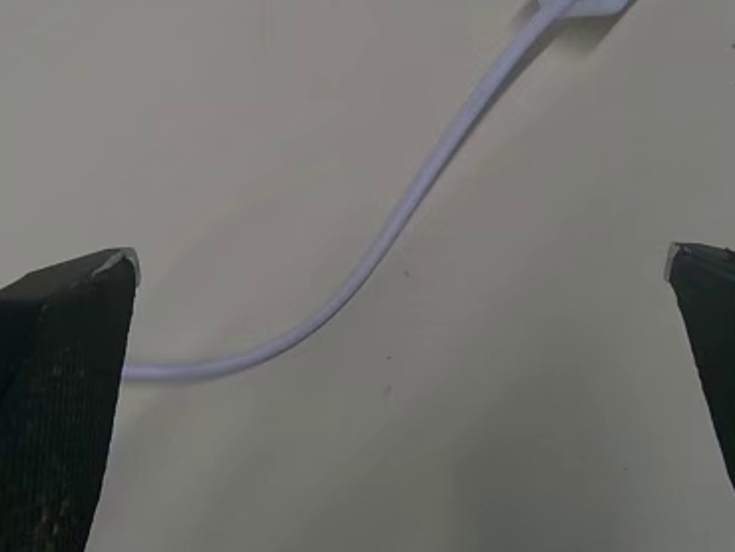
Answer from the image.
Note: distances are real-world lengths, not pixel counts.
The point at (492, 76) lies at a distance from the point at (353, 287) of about 7.9 centimeters.
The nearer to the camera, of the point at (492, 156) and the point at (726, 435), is the point at (726, 435).
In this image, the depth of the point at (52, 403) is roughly 7.4 centimeters.
